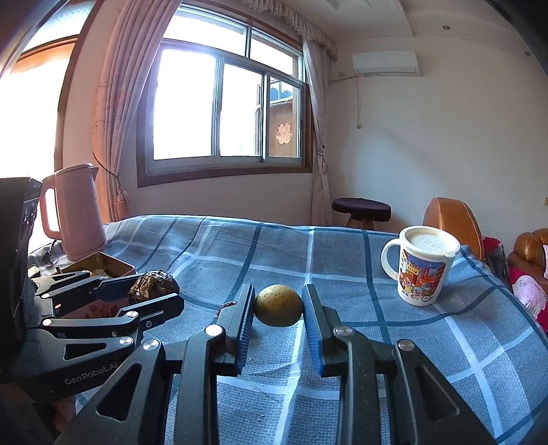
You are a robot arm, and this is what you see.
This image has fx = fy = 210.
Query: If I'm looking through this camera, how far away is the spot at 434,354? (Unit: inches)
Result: Its depth is about 6.2 inches.
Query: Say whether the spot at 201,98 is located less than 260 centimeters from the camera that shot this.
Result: Yep.
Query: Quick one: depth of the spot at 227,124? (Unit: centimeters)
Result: 149.5 centimeters.
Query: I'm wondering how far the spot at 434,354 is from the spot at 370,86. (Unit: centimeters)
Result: Estimated: 264.3 centimeters.
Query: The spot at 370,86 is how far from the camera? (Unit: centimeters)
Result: Its depth is about 180.0 centimeters.
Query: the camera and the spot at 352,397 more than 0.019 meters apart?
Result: Yep.
